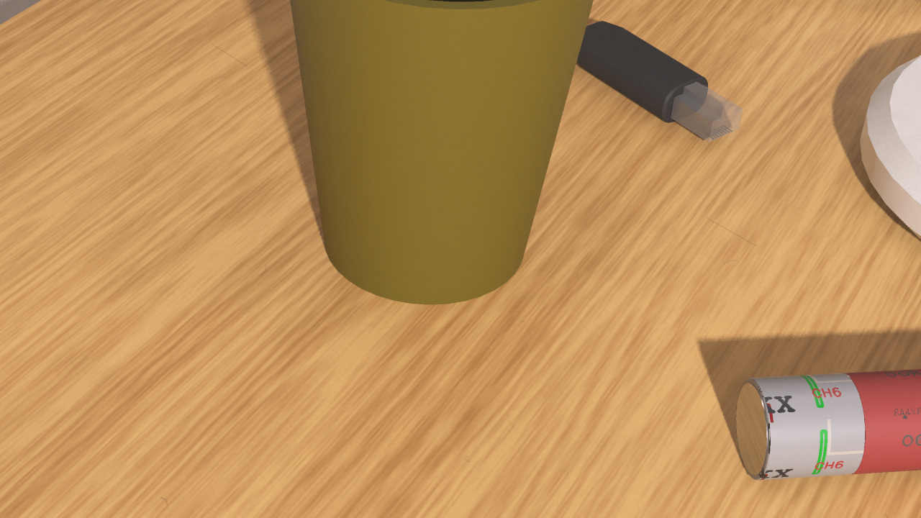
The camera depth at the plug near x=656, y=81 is 44.2 cm.
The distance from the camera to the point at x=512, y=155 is 35.2 cm.
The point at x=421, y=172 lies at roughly 34.8 cm from the camera.
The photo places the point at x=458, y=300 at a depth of 37.8 cm.
